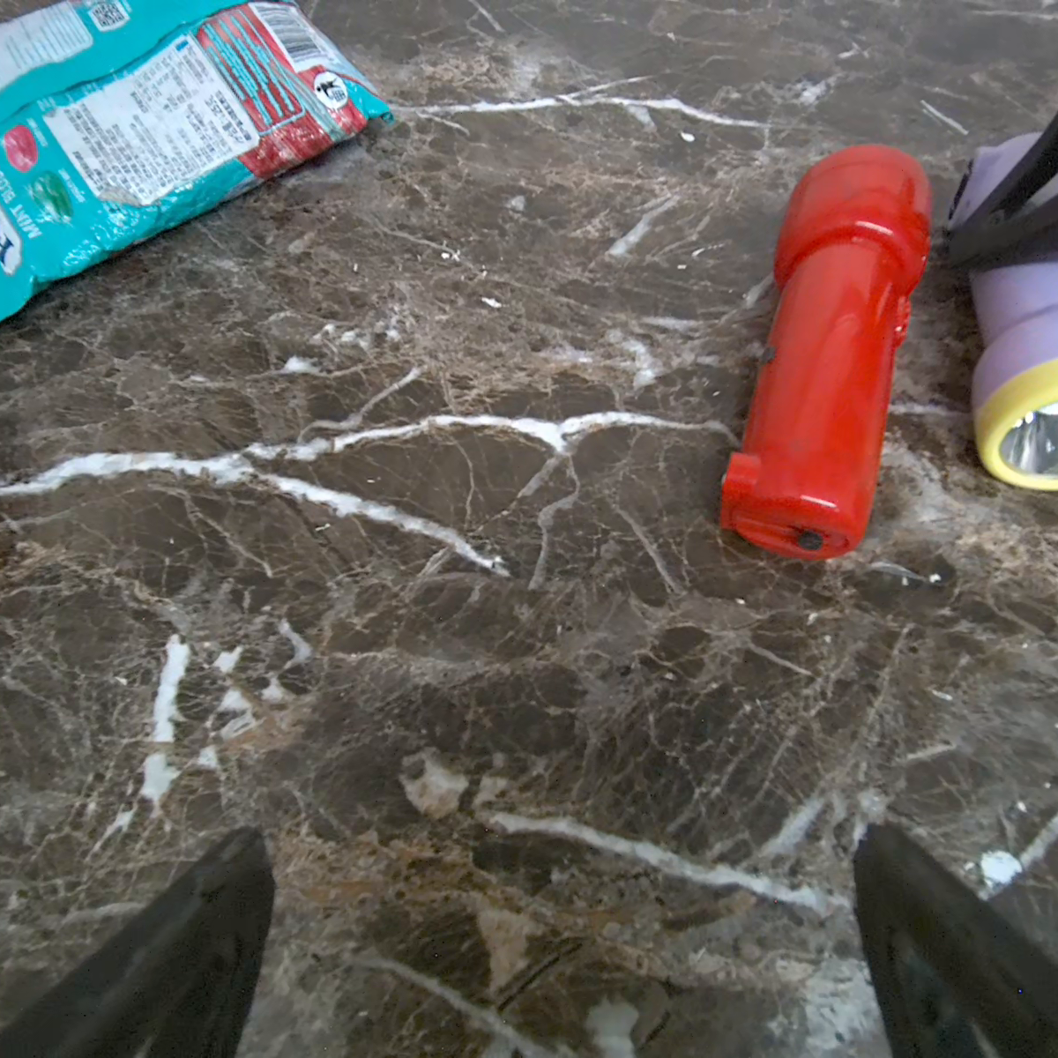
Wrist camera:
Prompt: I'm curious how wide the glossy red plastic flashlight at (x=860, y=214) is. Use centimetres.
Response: 3.4

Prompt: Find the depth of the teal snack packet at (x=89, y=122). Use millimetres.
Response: 212

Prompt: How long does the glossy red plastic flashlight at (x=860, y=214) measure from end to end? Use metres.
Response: 0.124

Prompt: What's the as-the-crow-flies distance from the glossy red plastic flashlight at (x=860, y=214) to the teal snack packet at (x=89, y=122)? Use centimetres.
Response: 26.4

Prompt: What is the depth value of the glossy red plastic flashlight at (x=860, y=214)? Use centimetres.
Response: 17.7

